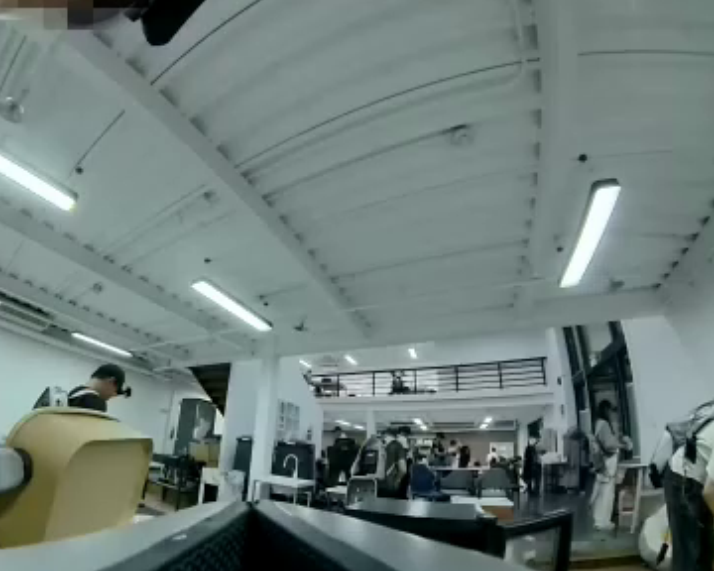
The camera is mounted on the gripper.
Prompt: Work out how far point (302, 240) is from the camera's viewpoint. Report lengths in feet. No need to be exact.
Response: 9 feet

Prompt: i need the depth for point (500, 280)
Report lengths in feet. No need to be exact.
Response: 11 feet

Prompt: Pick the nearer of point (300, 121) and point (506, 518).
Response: point (300, 121)

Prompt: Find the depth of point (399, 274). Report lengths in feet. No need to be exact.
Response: 11 feet

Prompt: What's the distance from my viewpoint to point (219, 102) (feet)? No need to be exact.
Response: 5 feet

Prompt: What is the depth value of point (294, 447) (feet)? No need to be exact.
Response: 13 feet

